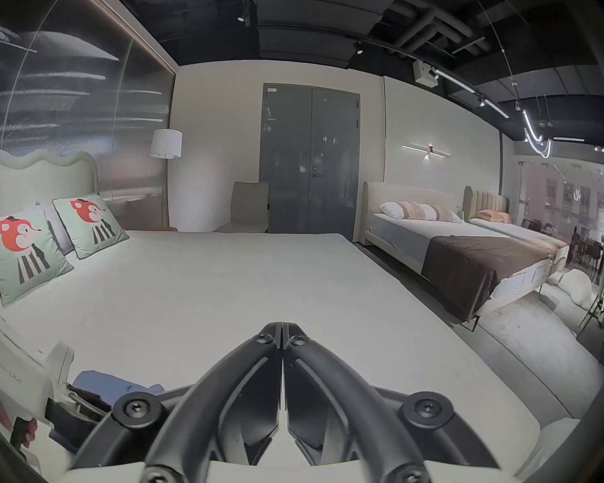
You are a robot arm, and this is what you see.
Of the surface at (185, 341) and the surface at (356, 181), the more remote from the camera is the surface at (356, 181).
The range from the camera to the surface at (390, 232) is 2.34 m.
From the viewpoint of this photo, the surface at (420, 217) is 2.55 m away.
